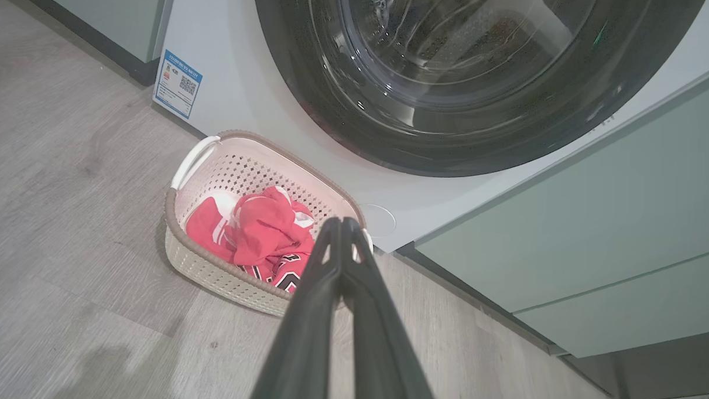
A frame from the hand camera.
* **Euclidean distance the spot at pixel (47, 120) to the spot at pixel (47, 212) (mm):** 175
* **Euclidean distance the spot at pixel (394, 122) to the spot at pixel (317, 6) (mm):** 184
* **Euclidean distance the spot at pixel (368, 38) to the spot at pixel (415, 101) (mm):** 116
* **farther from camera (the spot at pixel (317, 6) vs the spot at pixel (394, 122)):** spot at pixel (394, 122)
